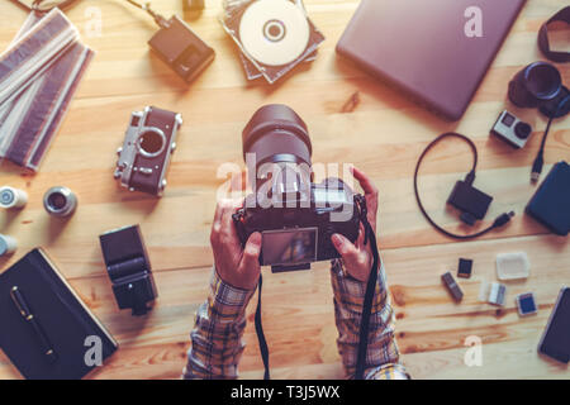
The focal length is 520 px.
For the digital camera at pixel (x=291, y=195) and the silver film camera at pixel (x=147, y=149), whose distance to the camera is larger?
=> the silver film camera
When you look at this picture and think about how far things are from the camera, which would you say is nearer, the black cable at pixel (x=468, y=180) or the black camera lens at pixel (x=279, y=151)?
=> the black camera lens
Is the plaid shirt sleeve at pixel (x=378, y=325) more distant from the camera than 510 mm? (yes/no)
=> yes
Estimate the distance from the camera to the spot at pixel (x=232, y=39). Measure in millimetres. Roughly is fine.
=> 802 mm
